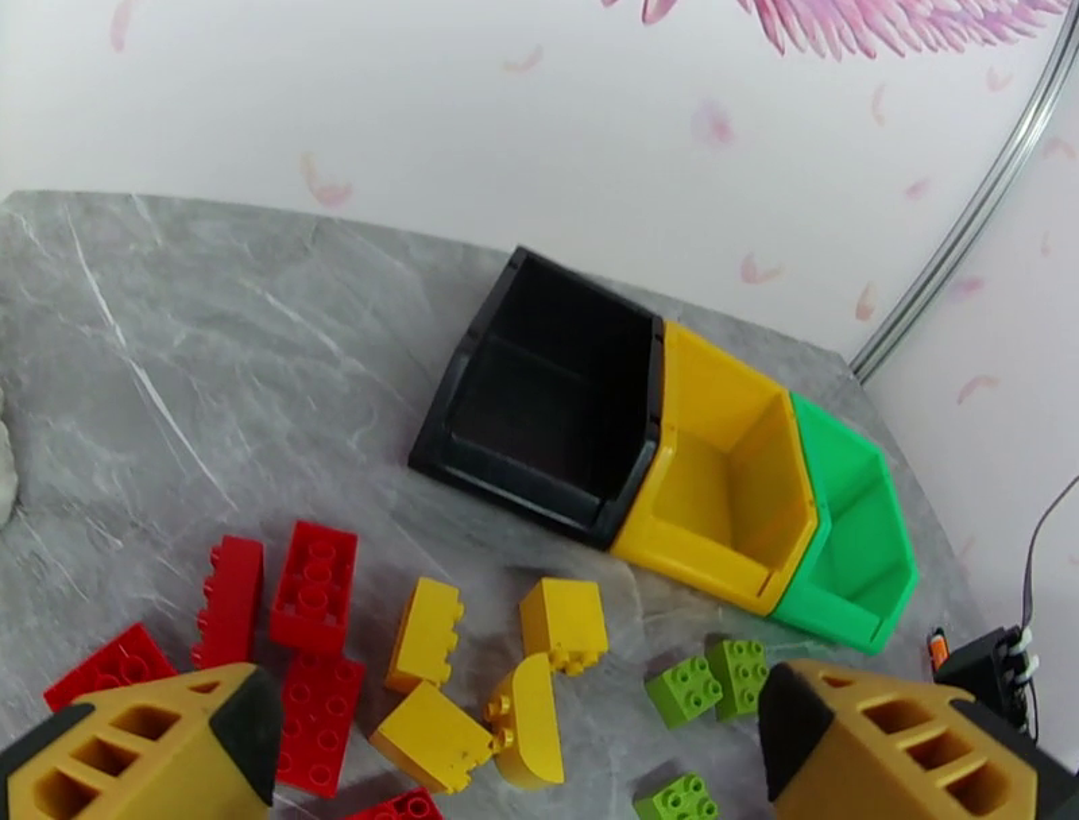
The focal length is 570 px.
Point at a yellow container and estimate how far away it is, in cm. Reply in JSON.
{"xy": [720, 519], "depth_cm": 39.8}
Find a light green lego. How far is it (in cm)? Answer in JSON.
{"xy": [683, 693], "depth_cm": 27.0}
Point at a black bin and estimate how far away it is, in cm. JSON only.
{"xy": [541, 422], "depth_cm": 39.5}
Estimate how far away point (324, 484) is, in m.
0.297
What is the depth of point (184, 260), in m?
0.365
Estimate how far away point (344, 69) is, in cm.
37.6
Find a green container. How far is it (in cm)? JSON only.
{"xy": [855, 579], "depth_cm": 38.3}
